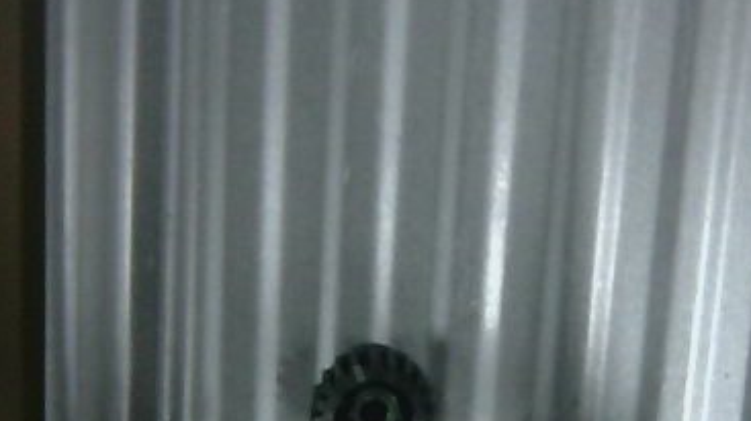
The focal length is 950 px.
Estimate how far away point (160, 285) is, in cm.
17.0
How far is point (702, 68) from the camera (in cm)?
17.2
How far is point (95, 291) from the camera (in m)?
0.17
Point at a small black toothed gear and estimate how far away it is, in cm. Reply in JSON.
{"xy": [371, 405], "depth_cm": 16.8}
